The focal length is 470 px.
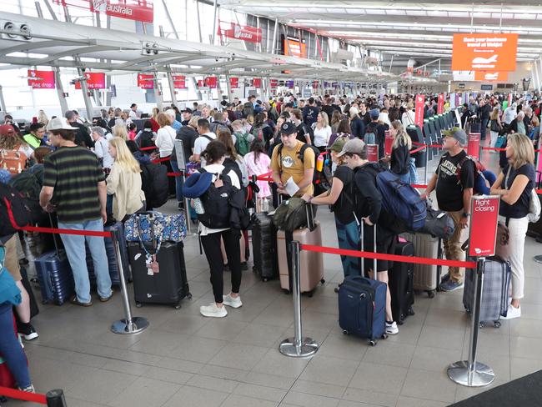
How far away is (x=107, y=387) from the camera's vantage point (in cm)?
368

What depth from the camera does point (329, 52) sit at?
134 feet

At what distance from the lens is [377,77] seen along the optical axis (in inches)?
1447

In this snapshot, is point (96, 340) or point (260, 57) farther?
point (260, 57)

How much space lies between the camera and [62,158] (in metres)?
4.54

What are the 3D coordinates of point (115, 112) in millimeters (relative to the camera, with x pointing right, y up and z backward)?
(-4631, 2719, -14055)

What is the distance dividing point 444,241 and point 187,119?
26.1ft

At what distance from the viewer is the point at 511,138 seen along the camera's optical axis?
4.32 metres

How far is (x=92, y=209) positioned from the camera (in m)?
4.82

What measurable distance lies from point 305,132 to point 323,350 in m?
5.64

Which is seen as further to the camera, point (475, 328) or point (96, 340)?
point (96, 340)

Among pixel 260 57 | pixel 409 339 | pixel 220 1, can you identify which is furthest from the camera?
pixel 220 1

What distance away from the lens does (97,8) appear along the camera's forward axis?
457 inches

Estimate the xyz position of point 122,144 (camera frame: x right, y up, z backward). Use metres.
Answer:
(-1.66, 0.66, -5.31)

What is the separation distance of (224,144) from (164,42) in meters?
8.35

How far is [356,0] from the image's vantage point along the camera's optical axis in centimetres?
2006

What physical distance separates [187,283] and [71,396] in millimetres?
1736

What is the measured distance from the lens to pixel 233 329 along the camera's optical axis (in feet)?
14.8

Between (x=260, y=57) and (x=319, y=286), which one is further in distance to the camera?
(x=260, y=57)

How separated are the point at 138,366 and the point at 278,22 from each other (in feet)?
97.9

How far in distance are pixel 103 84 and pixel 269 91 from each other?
460 inches

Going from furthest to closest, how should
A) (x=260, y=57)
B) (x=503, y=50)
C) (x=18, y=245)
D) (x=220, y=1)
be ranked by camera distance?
1. (x=220, y=1)
2. (x=260, y=57)
3. (x=503, y=50)
4. (x=18, y=245)

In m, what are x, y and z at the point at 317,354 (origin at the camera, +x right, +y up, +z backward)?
(0.39, -1.28, -3.99)
